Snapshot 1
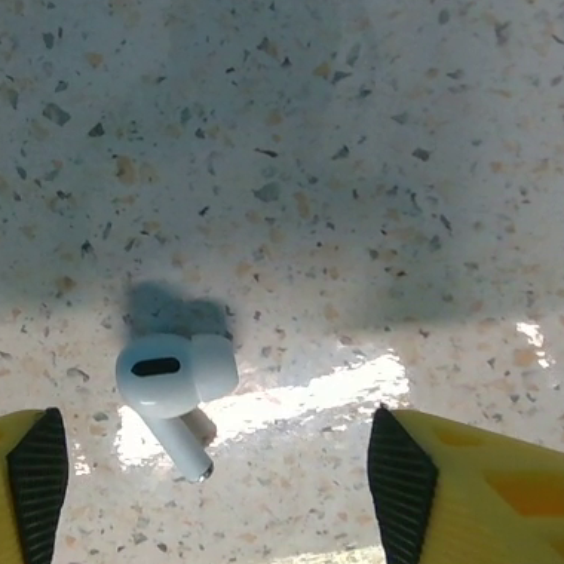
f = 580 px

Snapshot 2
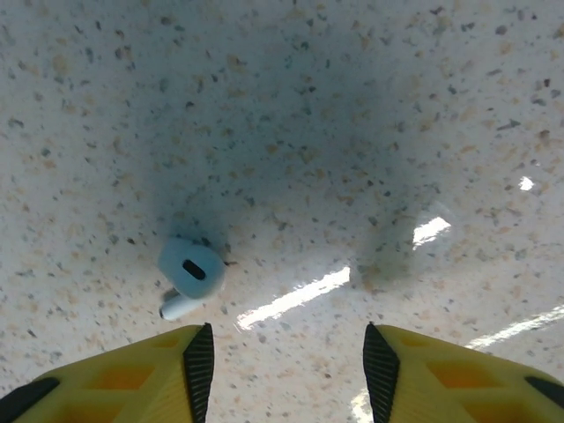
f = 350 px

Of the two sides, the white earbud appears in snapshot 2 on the left.
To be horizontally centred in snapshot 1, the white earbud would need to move right.
